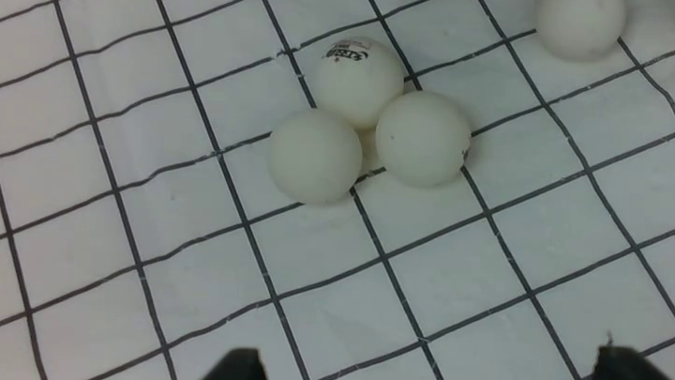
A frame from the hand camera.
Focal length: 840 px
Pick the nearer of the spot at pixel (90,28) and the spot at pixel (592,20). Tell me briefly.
Pretty sure it's the spot at pixel (592,20).

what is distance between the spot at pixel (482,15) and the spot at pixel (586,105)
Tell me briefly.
approx 6.9 cm

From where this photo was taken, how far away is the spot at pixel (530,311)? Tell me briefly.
Maybe 33.1 cm.

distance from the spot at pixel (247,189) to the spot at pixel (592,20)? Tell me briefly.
Looks like 16.6 cm.

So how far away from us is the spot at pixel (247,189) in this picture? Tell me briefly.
Roughly 37.2 cm.

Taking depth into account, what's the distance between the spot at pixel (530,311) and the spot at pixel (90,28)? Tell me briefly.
About 25.2 cm apart.

